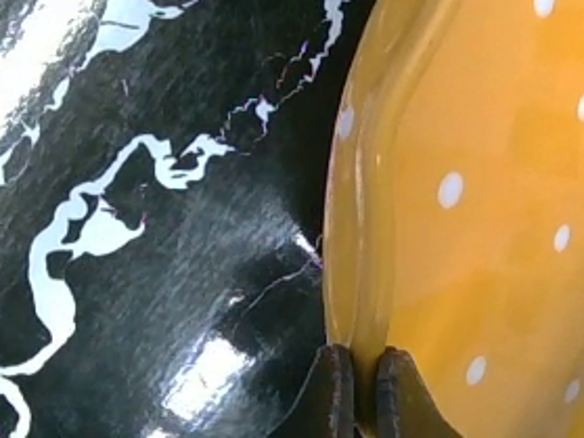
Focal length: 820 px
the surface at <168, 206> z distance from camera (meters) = 0.25
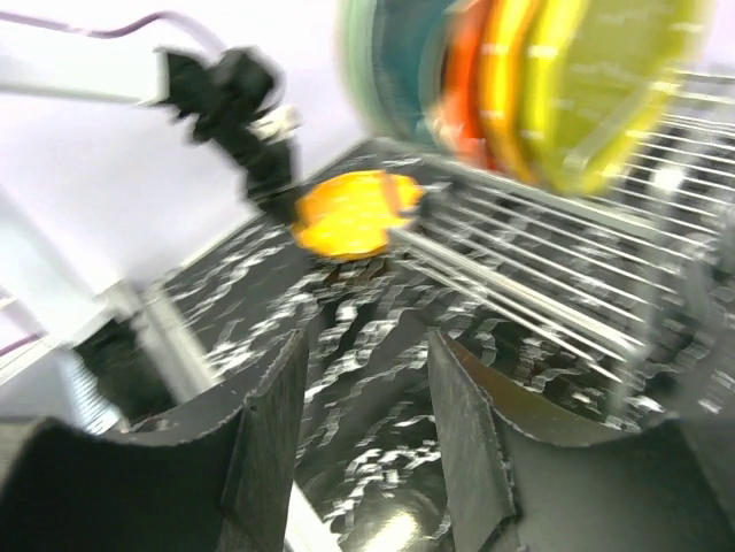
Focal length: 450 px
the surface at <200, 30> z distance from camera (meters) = 0.70
